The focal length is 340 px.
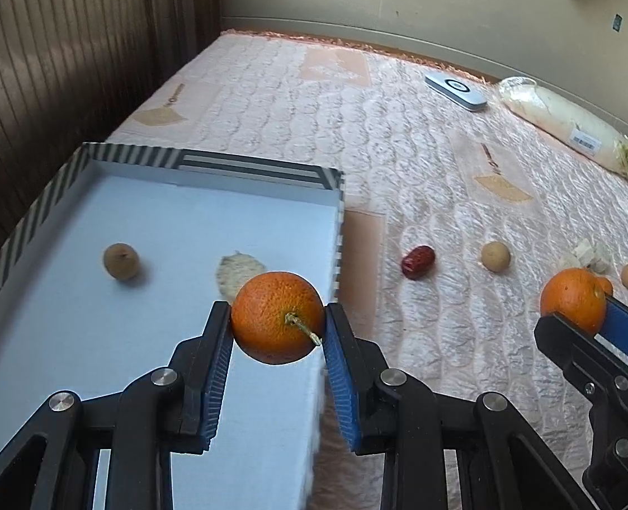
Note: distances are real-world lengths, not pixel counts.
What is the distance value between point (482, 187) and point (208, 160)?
0.268m

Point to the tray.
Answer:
(18, 235)

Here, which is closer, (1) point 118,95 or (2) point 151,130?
(2) point 151,130

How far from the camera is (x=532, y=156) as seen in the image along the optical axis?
38.6 centimetres

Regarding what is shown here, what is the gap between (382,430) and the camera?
70 mm

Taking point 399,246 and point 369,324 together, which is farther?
point 399,246

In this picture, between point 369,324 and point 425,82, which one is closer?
point 369,324

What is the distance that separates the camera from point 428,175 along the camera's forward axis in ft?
1.055

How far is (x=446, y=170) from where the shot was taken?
0.333m

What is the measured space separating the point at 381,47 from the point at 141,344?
630 mm

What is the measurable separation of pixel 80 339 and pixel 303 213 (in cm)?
18.4

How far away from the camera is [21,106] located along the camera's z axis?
0.853 feet

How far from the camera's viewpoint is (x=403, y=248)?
25.8cm

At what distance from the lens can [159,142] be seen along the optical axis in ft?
1.001

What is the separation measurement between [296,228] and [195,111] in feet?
0.675

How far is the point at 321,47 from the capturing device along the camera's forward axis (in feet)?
1.666

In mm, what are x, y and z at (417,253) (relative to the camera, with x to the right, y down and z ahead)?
(74, 0, 238)

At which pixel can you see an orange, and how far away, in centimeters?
(278, 316), 10.5 centimeters

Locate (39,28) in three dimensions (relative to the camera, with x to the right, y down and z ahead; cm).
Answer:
(-31.5, -26.4, 23.9)
